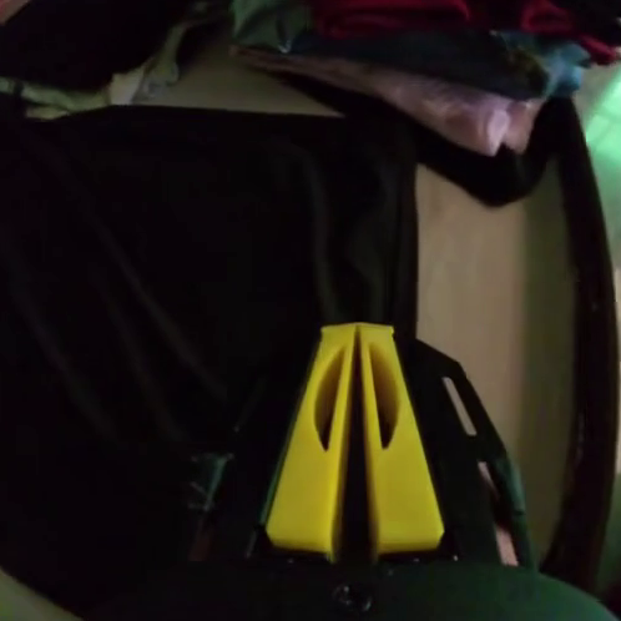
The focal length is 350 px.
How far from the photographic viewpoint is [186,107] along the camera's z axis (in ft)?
0.993

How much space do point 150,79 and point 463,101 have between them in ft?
1.050

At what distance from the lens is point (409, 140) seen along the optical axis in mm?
277

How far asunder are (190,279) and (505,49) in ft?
0.962

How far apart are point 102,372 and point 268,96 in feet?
0.955

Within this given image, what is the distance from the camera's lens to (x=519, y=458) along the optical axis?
0.206 m

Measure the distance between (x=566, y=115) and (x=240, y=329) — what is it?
1.202ft

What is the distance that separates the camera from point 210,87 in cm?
33.1

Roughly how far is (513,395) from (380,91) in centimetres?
27.8

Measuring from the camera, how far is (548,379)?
0.221 m

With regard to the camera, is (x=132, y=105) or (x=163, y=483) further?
(x=132, y=105)

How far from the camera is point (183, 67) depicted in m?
0.344

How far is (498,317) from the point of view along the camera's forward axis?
23.9 centimetres

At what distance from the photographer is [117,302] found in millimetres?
245

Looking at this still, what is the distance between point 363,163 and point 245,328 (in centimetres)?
16.0

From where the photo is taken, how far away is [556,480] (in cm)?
19.5

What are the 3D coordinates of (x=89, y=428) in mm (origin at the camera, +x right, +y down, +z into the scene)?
(-162, 81, 220)

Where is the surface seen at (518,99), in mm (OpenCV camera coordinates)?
(185, -201, 258)

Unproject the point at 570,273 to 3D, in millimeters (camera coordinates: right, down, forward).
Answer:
(220, -35, 248)
